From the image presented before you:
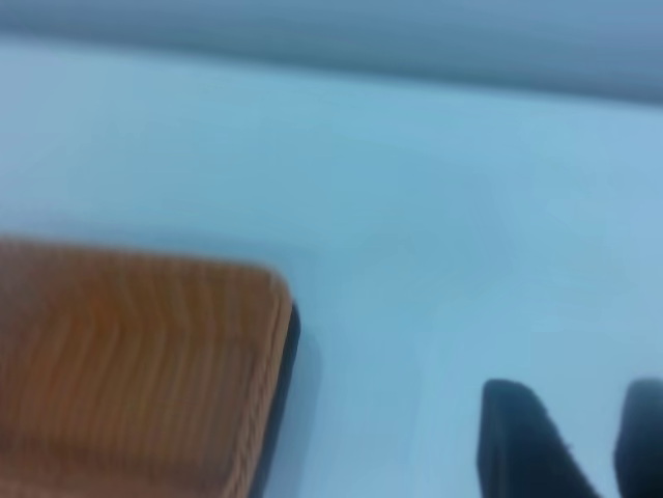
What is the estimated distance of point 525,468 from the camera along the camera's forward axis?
3.57 inches

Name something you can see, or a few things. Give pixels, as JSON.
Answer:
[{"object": "brown basket", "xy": [136, 363]}]
